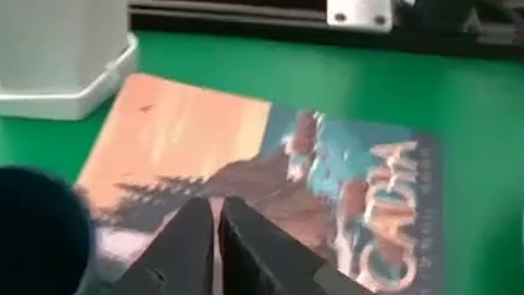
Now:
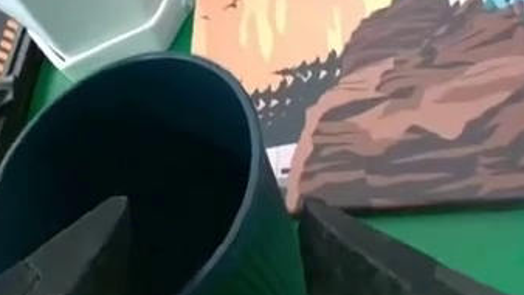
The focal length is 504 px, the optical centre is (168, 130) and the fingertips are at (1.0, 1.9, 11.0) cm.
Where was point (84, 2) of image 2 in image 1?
[32, 58]
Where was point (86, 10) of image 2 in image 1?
[31, 64]
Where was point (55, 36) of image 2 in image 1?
out of view
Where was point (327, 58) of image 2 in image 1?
[195, 180]
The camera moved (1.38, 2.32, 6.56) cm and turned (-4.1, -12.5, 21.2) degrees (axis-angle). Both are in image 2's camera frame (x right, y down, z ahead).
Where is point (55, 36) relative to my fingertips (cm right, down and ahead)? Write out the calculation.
In image 1: out of view, so can't triangulate
Depth ≈ 29.1 cm
Right of the camera = (x − centre x) × depth ÷ focal length = (55 − 168) × 29.1 ÷ 504 = -6.5 cm
Down from the camera = (y − centre y) × depth ÷ focal length = (36 − 130) × 29.1 ÷ 504 = -5.4 cm
Offset = (right, down, depth) − fingertips = (-6.5, -5.4, 29.1) − (1.0, 1.9, 11.0) = (-7.5, -7.3, 18.1) cm
If I closed now, would that point be between the fingertips? no
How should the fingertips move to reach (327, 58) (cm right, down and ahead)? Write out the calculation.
In image 1: (195, 180)
Lens distortion: small
With the camera's turn undone = (195, 180) rotated by (4.1, 12.5, -21.2) degrees = (316, 111)
Shift in y = 111 − 58 = 53 px
Pixels from centre = 111 − 130 = -19 px
Depth = (focal length × move down − pixels from centre × move ahead) ÷ shift = (504 × 2.32 − (-19) × 6.56) ÷ 53 = (1169.28 − (-124.64)) ÷ 53 = 1293.92 ÷ 53 = 24.4 cm
Right of the camera = (x − centre x) × depth ÷ focal length = (327 − 168) × 24.4 ÷ 504 = 7.7 cm
Down from the camera = (y − centre y) × depth ÷ focal length = (58 − 130) × 24.4 ÷ 504 = -3.5 cm
Offset = (right, down, depth) − fingertips = (7.7, -3.5, 24.4) − (1.0, 1.9, 11.0) = (6.7, -5.4, 13.4) cm
If I closed now, would that point be between the fingertips? no
